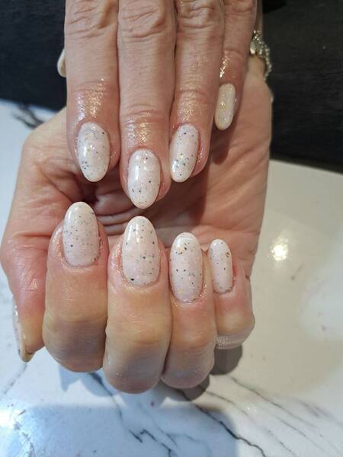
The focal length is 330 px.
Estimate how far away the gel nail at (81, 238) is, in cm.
11.4
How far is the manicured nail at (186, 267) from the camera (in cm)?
11.7
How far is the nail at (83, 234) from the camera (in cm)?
11.4
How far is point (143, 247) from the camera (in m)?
0.113
